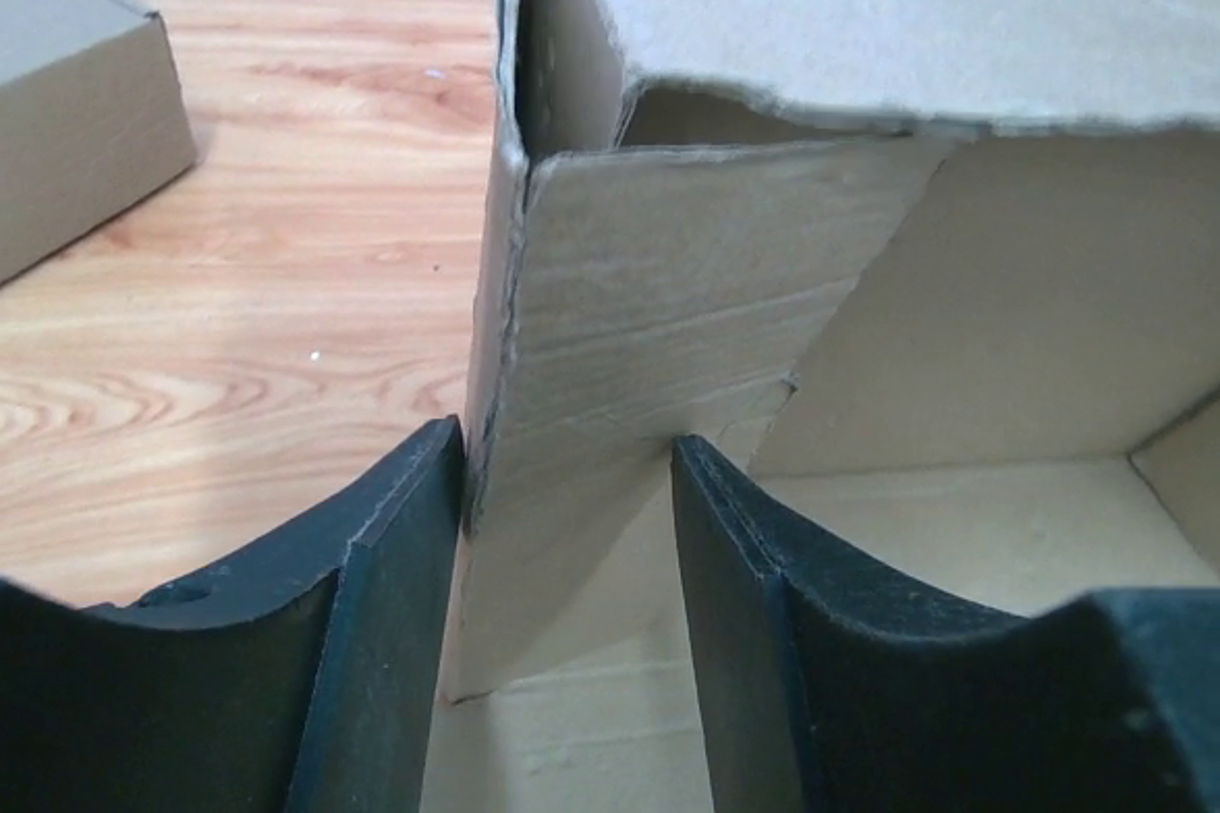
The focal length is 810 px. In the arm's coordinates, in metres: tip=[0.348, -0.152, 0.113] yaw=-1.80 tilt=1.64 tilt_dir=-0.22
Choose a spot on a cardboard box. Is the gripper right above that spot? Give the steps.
Cardboard box: pixel (38, 98)
Spot straight below the gripper: (564, 444)
Gap right in the picture ~ -0.171 m
Gap up in the picture ~ 0.142 m
Picture right, in the arm's axes = (cos(yaw), sin(yaw)) = (cos(-1.80), sin(-1.80)) = (-0.227, -0.974)
Picture up, in the arm's axes = (-sin(yaw), cos(yaw)) = (0.974, -0.227)
Move = gap right * picture right + gap up * picture up = -0.171 * (-0.227, -0.974) + 0.142 * (0.974, -0.227) = (0.177, 0.134) m
Goal = tip + move = (0.348, -0.152) + (0.177, 0.134) = (0.525, -0.018) m
Distance to move = sqrt(0.177**2 + 0.134**2) = 0.222 m
Lined up (within 0.02 m)? 0.222 >= 0.02, so no
